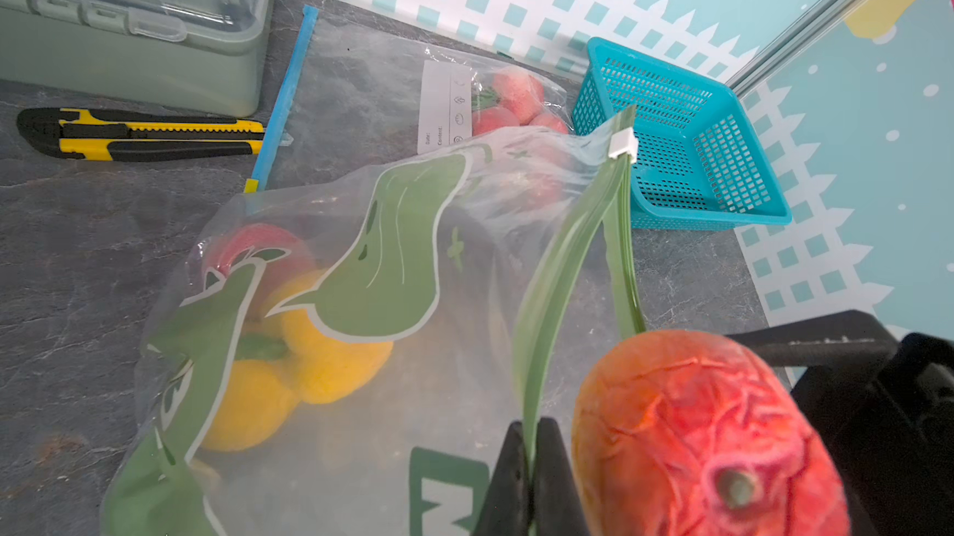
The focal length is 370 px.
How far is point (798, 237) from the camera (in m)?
0.662
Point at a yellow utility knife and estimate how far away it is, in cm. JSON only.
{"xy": [143, 136], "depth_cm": 29.3}
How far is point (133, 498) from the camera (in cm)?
21.1
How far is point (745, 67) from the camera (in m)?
0.741
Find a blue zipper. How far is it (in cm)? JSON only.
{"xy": [284, 87], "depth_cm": 37.4}
